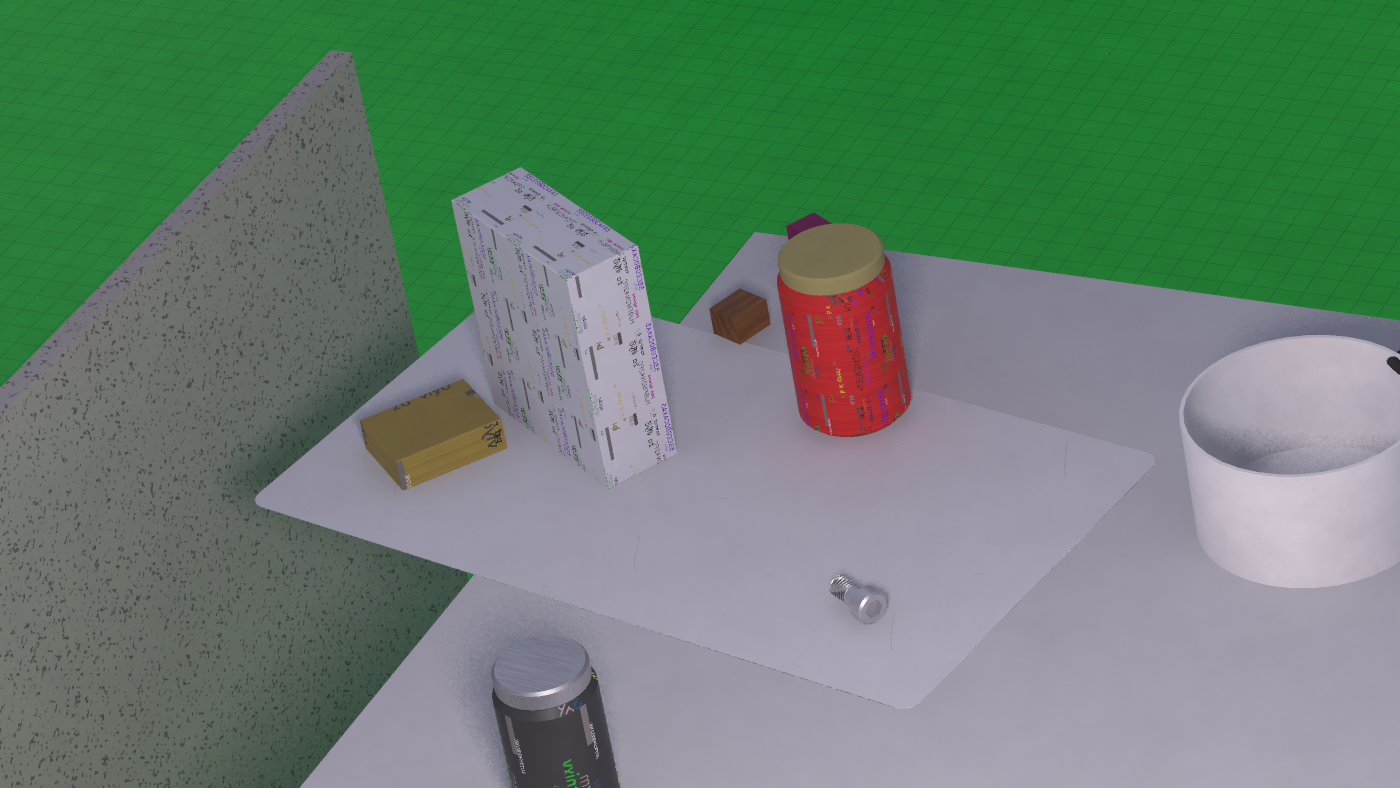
| sensor-to-pot seen at (1297, 460) distance | 11.6 feet |
| camera-to-bolt seen at (859, 599) distance | 11.4 feet |
| depth to the block seen at (740, 316) | 12.4 feet |
